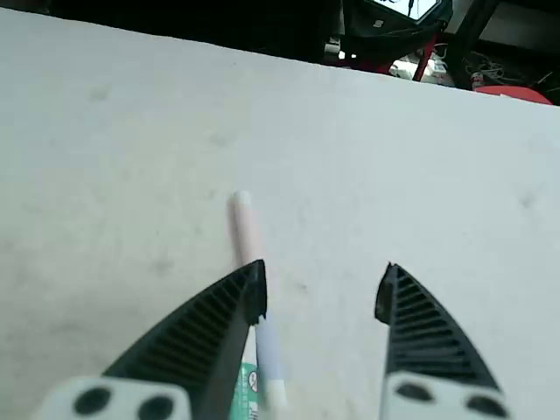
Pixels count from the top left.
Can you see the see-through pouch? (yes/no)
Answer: No.
